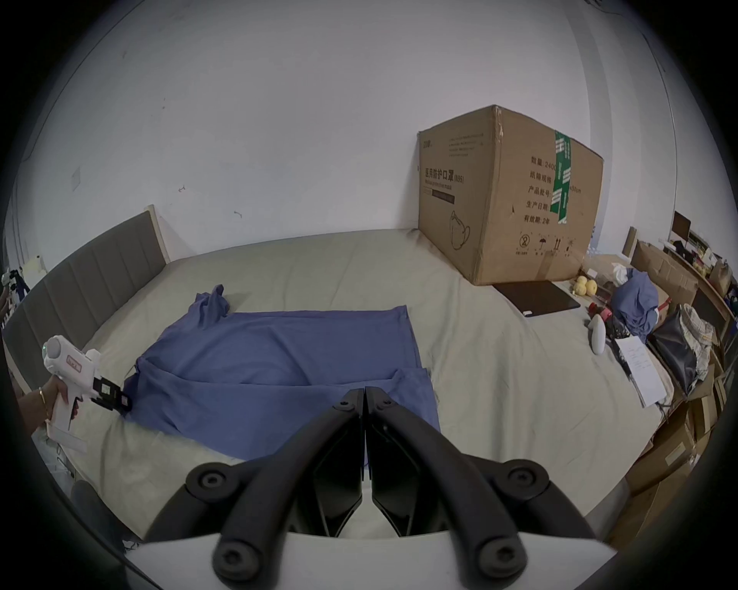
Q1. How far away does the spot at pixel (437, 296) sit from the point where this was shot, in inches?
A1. Estimated at 21.3 inches.

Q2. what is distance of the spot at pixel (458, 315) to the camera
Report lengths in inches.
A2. The camera is 18.6 inches from the spot at pixel (458, 315).

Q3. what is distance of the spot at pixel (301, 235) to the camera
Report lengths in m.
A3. The depth is 1.064 meters.

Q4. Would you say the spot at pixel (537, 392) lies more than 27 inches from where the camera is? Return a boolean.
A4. false

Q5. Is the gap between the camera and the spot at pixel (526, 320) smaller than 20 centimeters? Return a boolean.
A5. false

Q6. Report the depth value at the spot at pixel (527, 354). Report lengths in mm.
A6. 355 millimeters or so.

